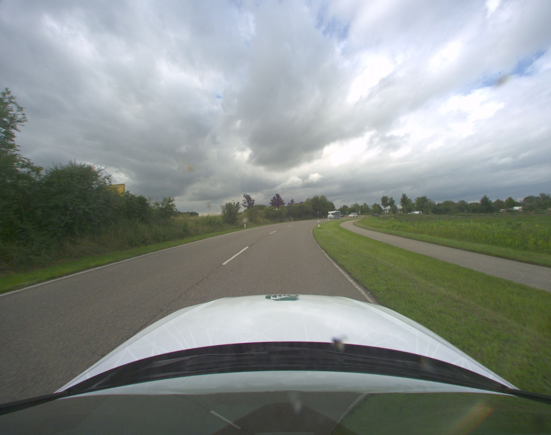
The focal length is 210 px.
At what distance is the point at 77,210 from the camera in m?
7.83

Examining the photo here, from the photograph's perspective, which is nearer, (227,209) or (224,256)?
(224,256)

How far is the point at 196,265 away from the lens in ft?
21.3

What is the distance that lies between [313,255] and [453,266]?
4284mm

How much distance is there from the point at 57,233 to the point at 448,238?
18.3 metres

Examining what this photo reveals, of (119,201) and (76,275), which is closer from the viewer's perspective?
(76,275)

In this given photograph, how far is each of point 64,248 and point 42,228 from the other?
0.93 meters

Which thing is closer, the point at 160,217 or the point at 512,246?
the point at 512,246

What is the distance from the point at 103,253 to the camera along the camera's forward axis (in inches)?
348

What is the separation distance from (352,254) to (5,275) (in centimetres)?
1050

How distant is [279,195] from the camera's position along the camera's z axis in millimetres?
69724

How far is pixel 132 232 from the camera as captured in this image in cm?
1107

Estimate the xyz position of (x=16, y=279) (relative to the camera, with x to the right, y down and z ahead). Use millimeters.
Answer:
(-6223, 1486, 4881)

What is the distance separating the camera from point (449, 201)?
7990 centimetres

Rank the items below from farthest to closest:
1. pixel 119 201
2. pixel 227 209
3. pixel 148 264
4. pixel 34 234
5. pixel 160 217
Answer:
pixel 227 209, pixel 160 217, pixel 119 201, pixel 34 234, pixel 148 264

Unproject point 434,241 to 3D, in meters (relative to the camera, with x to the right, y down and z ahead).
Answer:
(8.71, 1.39, 11.58)

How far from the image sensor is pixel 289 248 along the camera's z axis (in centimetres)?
994

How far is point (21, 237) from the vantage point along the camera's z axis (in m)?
6.65

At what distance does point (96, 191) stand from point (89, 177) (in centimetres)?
65

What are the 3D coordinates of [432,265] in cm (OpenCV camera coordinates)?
(468, 148, 630)

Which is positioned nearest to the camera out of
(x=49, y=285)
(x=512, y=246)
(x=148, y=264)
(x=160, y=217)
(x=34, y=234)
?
(x=49, y=285)

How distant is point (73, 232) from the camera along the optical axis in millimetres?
8385

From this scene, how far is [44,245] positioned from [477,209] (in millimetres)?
95543
